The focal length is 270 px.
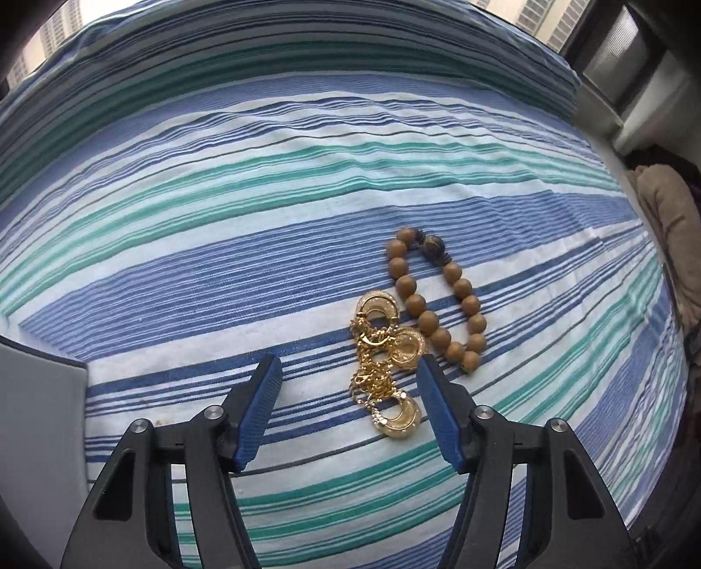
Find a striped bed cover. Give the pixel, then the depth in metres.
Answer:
[263,228], 0.149 metres

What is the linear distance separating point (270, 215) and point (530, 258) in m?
0.191

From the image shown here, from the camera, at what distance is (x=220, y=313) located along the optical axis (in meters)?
0.129

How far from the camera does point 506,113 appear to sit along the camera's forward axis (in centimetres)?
27.2

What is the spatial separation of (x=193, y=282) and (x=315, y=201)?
0.285 ft

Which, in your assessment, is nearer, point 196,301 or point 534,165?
point 196,301

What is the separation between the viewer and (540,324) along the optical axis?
6.21 inches

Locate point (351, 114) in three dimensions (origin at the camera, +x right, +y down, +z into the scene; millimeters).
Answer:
(3, -155, 202)

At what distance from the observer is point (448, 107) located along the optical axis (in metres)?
0.238

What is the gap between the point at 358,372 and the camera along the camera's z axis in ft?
0.420

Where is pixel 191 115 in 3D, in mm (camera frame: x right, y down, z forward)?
(-145, -161, 179)

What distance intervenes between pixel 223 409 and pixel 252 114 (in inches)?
8.87

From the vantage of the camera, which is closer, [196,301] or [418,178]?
[196,301]

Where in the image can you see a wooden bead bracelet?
(434,302)

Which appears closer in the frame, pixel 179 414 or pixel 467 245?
pixel 179 414

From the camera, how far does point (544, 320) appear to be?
0.160 meters

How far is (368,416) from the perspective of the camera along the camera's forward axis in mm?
122

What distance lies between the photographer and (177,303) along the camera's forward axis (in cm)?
12.6

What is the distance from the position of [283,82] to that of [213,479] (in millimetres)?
308
